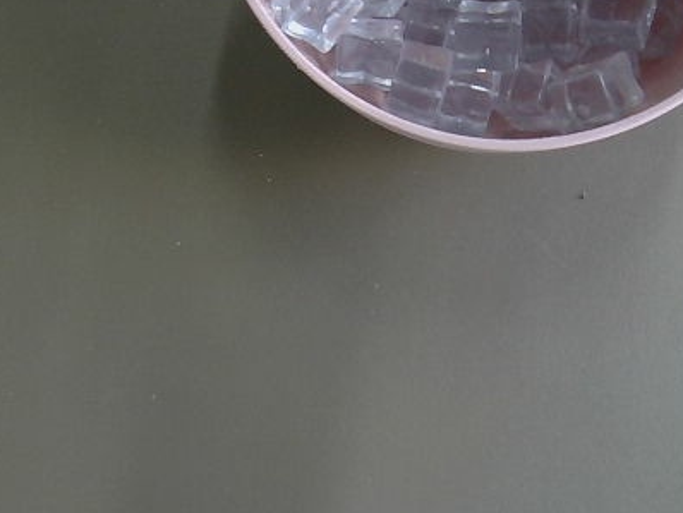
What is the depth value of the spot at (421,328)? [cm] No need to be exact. 35 cm
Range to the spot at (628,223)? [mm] 345 mm
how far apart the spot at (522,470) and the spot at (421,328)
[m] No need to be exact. 0.07 m
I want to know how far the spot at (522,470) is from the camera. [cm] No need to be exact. 34 cm
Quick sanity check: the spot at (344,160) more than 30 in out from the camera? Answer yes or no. no
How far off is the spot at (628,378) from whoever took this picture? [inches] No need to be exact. 13 in
